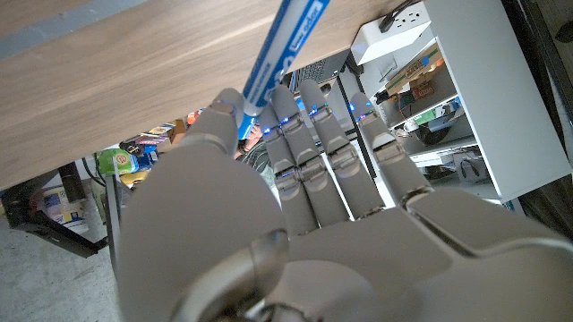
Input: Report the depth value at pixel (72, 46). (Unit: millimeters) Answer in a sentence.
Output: Seen from the camera, pixel (72, 46) lies at a depth of 292 mm.
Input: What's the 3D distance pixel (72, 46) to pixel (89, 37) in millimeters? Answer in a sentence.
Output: A straight line from pixel (72, 46) to pixel (89, 37) would be 30 mm long.
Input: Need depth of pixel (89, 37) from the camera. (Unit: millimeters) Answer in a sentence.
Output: Pixel (89, 37) is at a depth of 287 mm.
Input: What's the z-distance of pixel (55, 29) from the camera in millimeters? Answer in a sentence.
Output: From the viewpoint of this photo, pixel (55, 29) is 261 mm away.
